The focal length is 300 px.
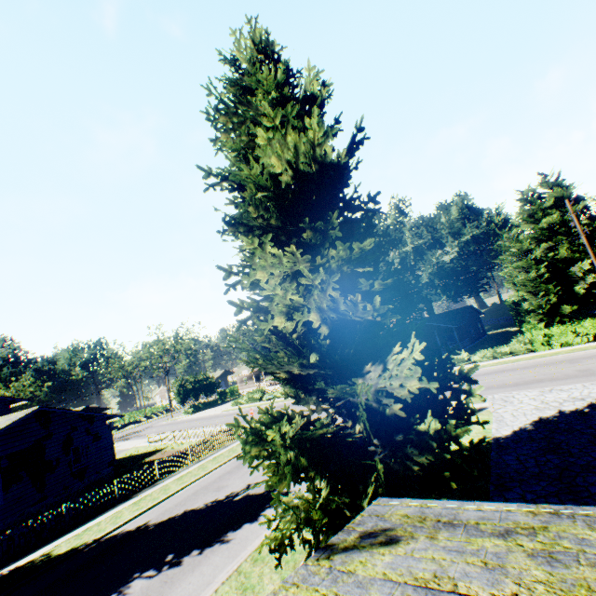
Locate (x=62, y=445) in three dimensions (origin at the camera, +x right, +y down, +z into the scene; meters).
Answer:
(-15.97, 10.02, 20.23)

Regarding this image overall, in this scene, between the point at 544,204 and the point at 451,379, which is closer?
the point at 451,379

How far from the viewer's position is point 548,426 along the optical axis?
489 inches

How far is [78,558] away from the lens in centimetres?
1216

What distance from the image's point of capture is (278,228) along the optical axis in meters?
8.62

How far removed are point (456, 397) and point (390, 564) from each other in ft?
19.1

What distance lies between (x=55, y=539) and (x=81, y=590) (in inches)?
265

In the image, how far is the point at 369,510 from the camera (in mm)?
3643

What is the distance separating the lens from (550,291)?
115 ft

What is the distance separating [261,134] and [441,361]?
26.8 ft

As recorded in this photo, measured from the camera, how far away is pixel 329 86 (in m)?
9.80

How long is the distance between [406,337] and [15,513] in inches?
931

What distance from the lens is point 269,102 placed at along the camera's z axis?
8.91m

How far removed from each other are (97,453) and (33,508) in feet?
15.3

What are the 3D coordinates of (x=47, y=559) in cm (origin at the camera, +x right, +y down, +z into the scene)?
(-1053, 1100, 1255)

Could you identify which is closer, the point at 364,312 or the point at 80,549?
the point at 364,312

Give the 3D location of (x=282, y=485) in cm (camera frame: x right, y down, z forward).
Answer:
(-39, 471, 748)

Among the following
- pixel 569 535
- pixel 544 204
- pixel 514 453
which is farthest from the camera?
pixel 544 204

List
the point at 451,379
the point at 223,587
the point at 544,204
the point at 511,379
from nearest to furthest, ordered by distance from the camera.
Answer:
the point at 451,379 → the point at 223,587 → the point at 511,379 → the point at 544,204

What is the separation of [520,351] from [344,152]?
95.4ft

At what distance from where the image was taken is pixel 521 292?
37.4 m

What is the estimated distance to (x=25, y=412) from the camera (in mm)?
18875

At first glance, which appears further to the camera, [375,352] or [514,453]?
[514,453]
